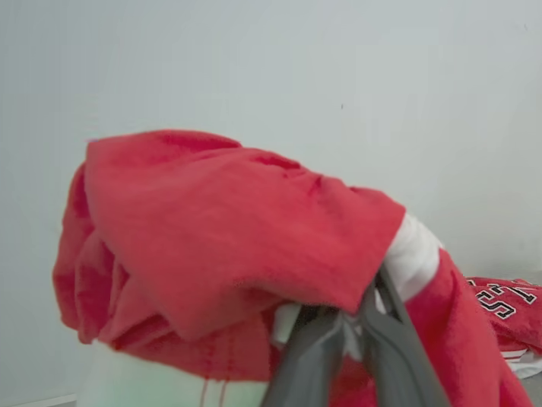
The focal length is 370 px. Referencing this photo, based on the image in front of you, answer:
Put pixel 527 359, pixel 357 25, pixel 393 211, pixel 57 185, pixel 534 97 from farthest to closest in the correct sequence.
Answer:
1. pixel 534 97
2. pixel 357 25
3. pixel 57 185
4. pixel 527 359
5. pixel 393 211

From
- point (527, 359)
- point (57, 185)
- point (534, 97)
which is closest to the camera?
point (527, 359)

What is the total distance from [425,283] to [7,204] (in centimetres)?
53.8

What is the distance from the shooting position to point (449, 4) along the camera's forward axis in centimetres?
63.7

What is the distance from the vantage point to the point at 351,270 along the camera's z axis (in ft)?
0.255

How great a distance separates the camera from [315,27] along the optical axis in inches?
22.31

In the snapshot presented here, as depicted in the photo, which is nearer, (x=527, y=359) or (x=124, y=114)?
(x=527, y=359)

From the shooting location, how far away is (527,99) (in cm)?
82.2

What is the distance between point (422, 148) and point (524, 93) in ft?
1.078

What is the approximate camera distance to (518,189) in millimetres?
959

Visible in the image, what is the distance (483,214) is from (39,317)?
98.3cm

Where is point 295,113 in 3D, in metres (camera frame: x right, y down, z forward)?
(0.041, -0.142, 0.606)

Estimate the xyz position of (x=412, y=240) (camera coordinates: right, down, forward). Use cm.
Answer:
(3.7, 1.0, 9.2)

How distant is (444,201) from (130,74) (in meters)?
0.690

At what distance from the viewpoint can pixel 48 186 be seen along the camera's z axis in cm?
51.0

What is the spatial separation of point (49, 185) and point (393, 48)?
1.808 ft

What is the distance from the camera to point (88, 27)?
466 mm

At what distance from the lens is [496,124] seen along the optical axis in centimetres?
80.9

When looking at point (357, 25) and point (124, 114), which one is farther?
point (357, 25)

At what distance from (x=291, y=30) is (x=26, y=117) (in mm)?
348

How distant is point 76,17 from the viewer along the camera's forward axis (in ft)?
1.506

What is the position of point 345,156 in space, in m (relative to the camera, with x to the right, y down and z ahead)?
(0.137, -0.086, 0.676)
